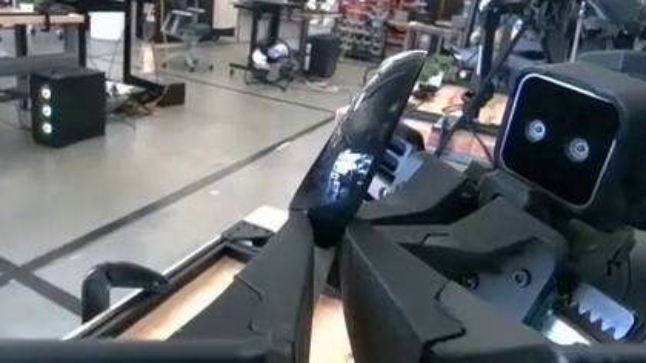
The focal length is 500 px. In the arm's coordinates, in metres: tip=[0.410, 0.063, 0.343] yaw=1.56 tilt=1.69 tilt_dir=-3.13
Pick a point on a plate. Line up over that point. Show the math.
Plate: at (363, 128)
Where the gripper would land: (332, 243)
Offset right in the image ≈ 0.003 m
Offset up in the image ≈ 0.001 m
Image right, in the arm's axes = (cos(yaw), sin(yaw)) = (cos(1.56), sin(1.56)) = (0.011, 1.000)
Image up, in the arm's axes = (-sin(yaw), cos(yaw)) = (-1.000, 0.011)
Move = offset right × image right + offset up × image up = 0.003 × (0.011, 1.000) + 0.001 × (-1.000, 0.011) = (-0.001, 0.003) m
Goal = tip + move = (0.410, 0.063) + (-0.001, 0.003) = (0.409, 0.066) m
Distance to move = √((-0.001)² + 0.003²) = 0.003 m
Lined up already (within 0.02 m)? 0.003 < 0.02, so yes
